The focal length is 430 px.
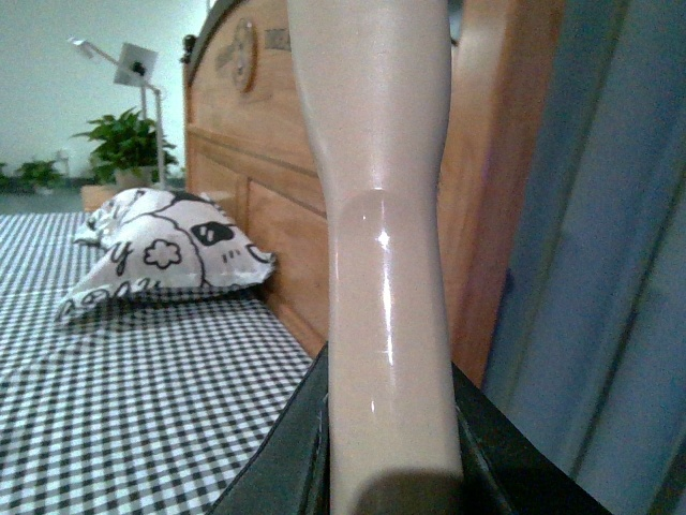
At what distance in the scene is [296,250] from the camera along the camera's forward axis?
0.764 meters

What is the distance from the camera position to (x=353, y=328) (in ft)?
0.261

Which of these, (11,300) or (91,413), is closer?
(91,413)

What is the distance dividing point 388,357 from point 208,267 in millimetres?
820

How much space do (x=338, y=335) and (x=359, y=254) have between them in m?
0.016

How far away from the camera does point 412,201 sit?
0.090 metres

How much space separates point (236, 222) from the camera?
0.967 meters

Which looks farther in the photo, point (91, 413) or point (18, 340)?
point (18, 340)

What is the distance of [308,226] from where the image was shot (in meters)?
0.732

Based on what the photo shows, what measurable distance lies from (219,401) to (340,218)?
0.605 meters

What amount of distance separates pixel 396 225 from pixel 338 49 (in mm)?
47

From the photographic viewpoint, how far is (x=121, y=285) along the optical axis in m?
0.764

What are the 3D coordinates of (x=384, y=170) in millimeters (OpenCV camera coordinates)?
(9, -20, 91)

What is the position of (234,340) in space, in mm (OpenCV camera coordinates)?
(-205, 147, 803)

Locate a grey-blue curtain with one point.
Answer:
[611, 269]

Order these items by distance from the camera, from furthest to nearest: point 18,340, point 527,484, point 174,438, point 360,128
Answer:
point 18,340 > point 174,438 > point 360,128 > point 527,484

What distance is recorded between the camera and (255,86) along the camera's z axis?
0.854m

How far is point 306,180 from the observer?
0.734 metres
